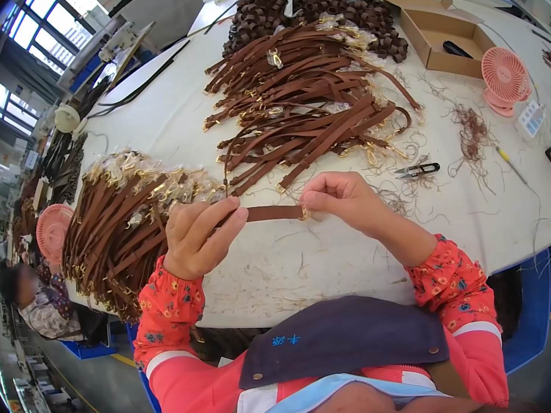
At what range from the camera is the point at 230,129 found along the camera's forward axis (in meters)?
0.575

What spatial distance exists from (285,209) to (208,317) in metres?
0.330

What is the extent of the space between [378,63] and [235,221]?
20.90 inches

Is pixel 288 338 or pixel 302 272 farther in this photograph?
pixel 302 272

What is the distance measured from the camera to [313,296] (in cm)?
39.5

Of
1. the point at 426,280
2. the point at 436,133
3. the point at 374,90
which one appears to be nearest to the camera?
the point at 426,280

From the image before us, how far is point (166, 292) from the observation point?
0.258 meters

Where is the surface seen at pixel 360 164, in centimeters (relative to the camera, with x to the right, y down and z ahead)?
(17.4, -8.8, 43.7)

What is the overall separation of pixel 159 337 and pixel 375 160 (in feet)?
1.654

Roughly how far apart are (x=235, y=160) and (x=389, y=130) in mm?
360

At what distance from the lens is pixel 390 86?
44.2 centimetres

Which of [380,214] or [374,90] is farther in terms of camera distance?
[374,90]

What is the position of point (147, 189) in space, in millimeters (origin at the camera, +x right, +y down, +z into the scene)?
(-283, -39, 442)

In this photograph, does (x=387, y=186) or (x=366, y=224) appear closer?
(x=366, y=224)

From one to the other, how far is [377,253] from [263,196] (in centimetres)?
26.2

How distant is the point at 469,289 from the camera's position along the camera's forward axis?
8.85 inches

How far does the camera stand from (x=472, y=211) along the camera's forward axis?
0.326 meters

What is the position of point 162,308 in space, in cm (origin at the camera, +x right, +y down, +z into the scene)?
(-15.4, 13.5, 25.4)

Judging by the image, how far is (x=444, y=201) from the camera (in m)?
0.357

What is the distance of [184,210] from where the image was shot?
8.29 inches

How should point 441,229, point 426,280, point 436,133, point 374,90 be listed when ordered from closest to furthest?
point 426,280, point 441,229, point 436,133, point 374,90

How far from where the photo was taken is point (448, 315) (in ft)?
0.742

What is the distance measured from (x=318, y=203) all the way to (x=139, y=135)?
0.758 m
